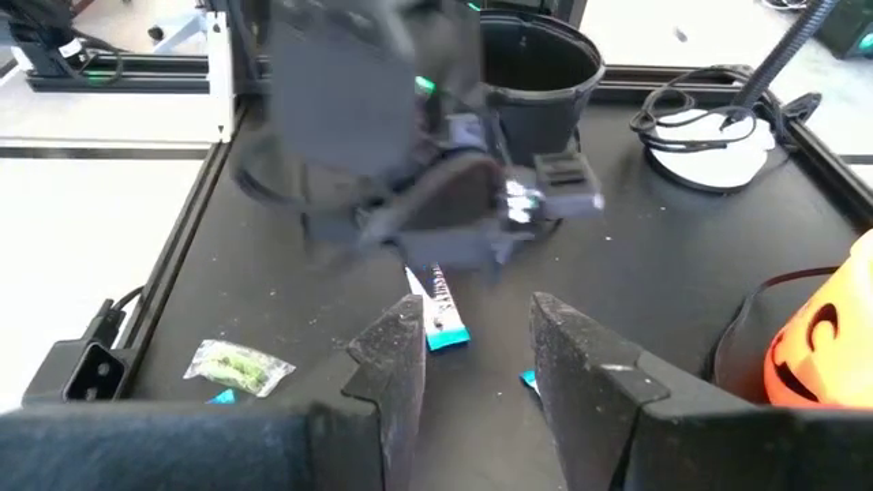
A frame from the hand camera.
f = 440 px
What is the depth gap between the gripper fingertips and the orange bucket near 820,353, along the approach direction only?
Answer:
13.9 cm
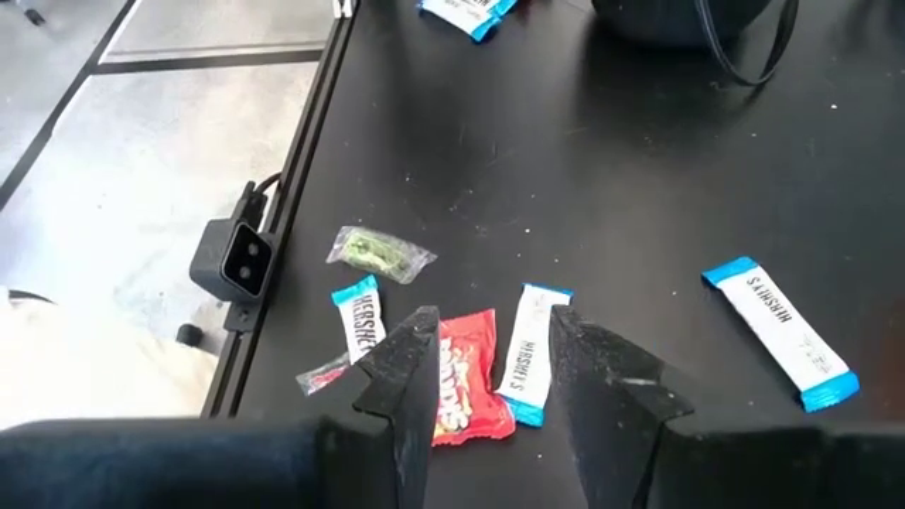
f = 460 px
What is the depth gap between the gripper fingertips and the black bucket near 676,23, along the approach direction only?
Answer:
29.5 cm
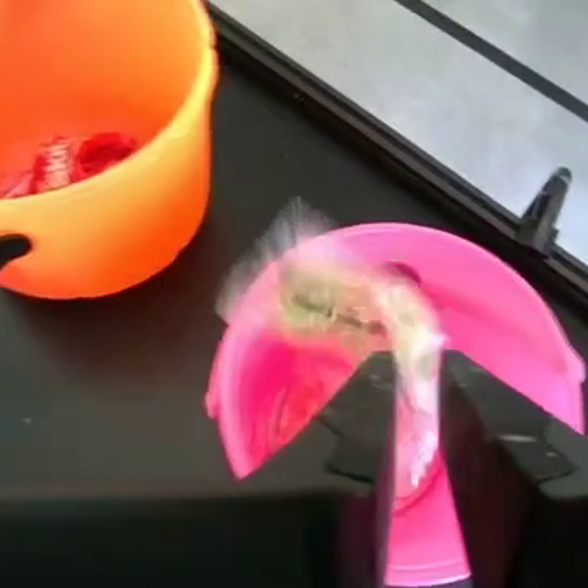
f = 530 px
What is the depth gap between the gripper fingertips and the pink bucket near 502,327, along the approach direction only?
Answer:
13.1 cm
